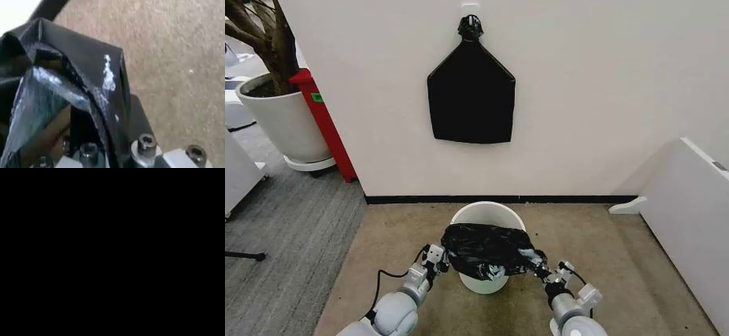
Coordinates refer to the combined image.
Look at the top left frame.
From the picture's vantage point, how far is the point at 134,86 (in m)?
0.357

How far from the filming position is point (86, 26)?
47.5cm

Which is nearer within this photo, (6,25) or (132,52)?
(132,52)

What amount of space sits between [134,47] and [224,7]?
12.9 cm

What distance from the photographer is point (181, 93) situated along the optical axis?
307 millimetres

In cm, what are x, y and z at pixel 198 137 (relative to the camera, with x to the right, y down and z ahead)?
(9.7, 4.6, 27.5)

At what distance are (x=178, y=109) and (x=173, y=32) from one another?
0.091 m

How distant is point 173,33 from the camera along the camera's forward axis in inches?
13.51

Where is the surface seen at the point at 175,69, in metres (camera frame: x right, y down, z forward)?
(0.084, -0.014, 0.324)

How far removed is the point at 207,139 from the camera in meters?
0.269

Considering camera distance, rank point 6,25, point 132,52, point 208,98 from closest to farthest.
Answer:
point 208,98, point 132,52, point 6,25

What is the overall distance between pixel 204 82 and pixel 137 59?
109 mm

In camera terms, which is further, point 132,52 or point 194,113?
point 132,52

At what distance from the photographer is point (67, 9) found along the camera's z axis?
53.6 cm

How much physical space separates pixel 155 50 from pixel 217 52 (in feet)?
0.283

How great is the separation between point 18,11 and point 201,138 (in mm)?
444

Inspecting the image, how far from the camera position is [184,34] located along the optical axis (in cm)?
33.3

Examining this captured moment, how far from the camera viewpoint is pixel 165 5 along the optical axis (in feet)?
1.204

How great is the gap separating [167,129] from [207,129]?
0.155 ft

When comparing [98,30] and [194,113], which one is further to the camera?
[98,30]

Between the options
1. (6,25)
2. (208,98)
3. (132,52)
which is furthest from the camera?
(6,25)

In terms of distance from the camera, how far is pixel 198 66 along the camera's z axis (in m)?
0.304

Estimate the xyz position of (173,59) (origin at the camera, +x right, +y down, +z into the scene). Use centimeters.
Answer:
(8.3, -2.6, 33.0)
